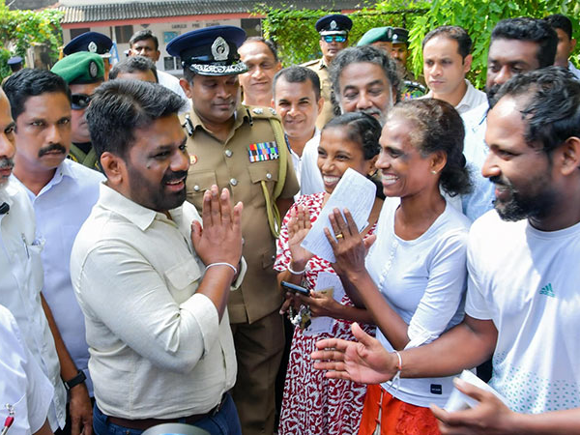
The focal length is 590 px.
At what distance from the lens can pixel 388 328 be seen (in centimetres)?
235

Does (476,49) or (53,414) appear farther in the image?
(476,49)

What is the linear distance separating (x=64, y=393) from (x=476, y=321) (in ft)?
6.05

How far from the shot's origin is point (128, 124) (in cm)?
215

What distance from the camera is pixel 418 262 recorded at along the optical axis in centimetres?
231

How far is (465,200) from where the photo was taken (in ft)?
9.63

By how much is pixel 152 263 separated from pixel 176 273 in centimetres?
12

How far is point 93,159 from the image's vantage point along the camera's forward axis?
11.9 feet

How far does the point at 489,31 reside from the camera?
512 cm

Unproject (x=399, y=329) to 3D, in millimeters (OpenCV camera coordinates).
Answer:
(437, 444, 2346)

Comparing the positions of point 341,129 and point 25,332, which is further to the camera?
point 341,129

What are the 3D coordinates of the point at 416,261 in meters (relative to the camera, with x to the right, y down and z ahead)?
(0.50, 0.17, 2.32)

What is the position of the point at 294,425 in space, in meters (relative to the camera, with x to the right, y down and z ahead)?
(0.02, 1.05, 2.98)

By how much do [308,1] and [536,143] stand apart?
27.1 meters

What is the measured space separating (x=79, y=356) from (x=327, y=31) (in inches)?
172

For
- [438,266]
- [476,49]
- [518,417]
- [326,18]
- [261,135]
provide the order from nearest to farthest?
[518,417], [438,266], [261,135], [476,49], [326,18]

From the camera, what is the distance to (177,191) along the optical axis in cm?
225

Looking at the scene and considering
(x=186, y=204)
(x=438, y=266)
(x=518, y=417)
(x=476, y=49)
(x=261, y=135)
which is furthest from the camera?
(x=476, y=49)

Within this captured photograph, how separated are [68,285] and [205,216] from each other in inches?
38.6

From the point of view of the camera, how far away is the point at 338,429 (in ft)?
9.36

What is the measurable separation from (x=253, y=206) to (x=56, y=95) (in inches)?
46.3

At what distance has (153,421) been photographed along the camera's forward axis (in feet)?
7.17

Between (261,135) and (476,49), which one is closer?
(261,135)
